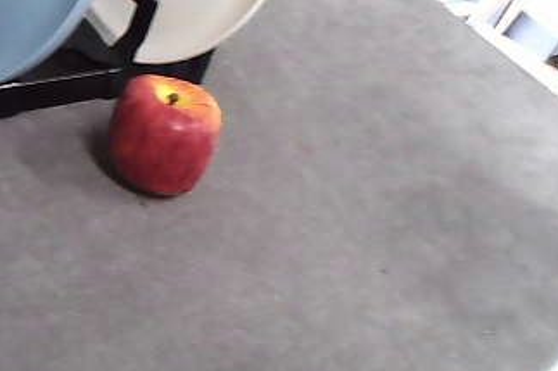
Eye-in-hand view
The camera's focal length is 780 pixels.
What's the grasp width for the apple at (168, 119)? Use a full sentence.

The apple at (168, 119) is roughly 6.8 centimetres across.

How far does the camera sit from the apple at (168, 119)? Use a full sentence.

The distance between the lens and the apple at (168, 119) is 48.2 centimetres.

